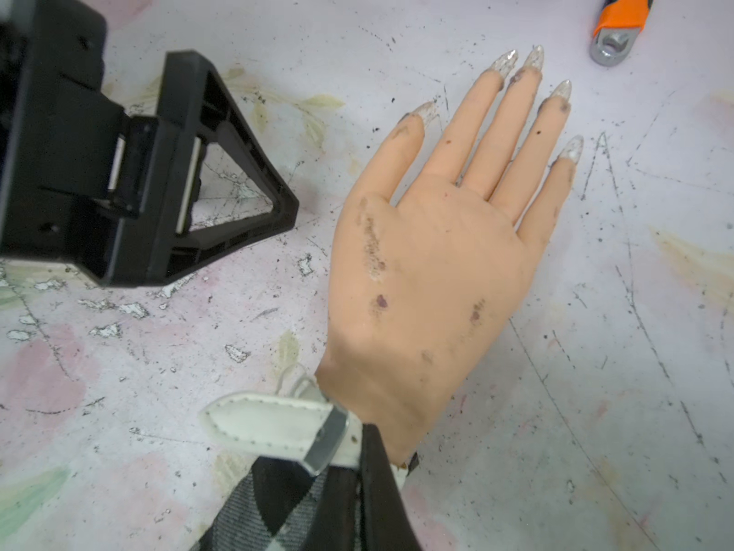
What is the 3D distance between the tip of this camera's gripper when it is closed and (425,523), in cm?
9.9

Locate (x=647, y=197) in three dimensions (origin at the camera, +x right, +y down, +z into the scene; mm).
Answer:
(173, -45, 199)

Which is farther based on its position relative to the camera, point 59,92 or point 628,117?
point 628,117

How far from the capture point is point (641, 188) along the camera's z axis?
0.656ft

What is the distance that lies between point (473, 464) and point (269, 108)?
245mm

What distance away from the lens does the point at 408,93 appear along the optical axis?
218 millimetres

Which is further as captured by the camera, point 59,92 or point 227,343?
point 227,343

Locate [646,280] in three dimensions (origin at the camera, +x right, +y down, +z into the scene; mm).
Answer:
(162, 3, 187)

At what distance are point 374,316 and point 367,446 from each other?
4.5cm

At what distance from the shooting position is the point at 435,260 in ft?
0.429

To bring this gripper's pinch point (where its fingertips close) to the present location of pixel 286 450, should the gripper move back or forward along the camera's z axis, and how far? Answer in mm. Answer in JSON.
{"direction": "back", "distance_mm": 20}

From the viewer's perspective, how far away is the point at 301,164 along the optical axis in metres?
0.206

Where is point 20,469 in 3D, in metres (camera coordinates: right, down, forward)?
(-0.195, 0.102, 0.165)

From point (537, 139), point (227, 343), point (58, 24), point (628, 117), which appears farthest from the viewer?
point (628, 117)

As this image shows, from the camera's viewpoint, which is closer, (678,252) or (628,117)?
(678,252)

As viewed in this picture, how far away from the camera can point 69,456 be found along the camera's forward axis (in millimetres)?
167

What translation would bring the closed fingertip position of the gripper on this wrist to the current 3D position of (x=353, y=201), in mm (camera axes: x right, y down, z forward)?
(-2, -80, 41)

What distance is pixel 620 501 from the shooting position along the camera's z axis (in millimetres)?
163

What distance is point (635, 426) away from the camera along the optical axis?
17.0 cm

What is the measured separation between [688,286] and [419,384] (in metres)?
0.182

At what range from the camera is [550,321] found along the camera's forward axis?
0.182 metres

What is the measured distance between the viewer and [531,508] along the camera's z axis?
162mm

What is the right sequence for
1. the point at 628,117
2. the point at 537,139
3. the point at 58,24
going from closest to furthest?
the point at 58,24, the point at 537,139, the point at 628,117

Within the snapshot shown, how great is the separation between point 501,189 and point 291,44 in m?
0.192

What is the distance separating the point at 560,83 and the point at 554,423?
0.203 metres

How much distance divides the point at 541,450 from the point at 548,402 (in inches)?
0.90

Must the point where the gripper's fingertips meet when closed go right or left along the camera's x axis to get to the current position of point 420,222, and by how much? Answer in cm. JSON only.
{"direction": "right", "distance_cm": 2.7}
